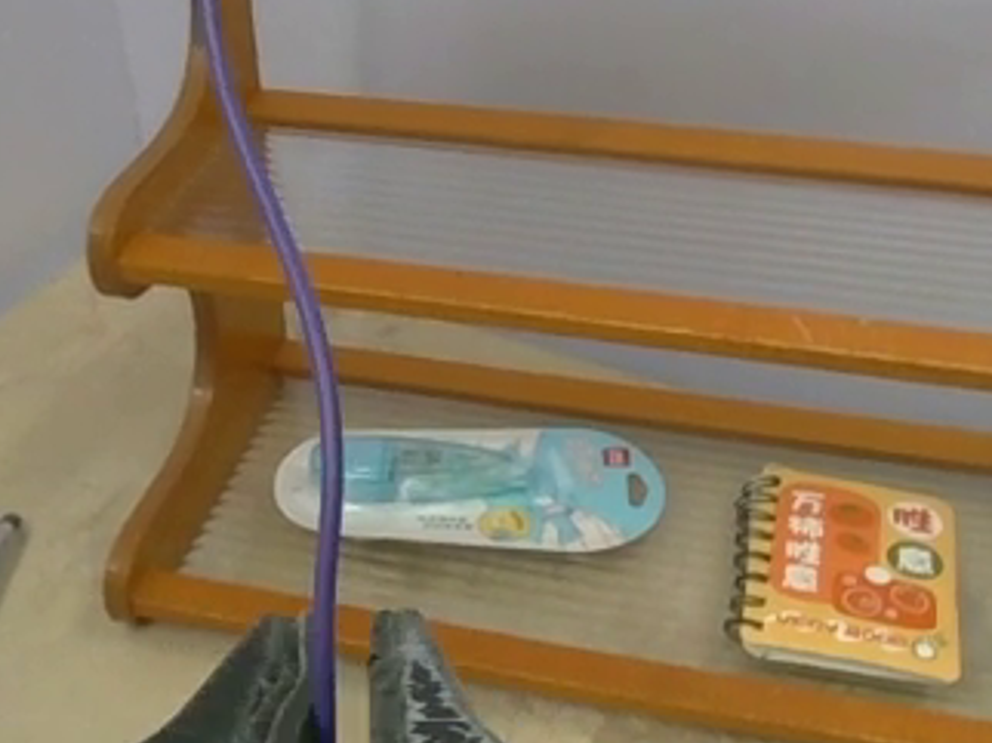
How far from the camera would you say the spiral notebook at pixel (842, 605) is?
I'd say 51.0 cm.
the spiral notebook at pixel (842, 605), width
8.5 cm, roughly.
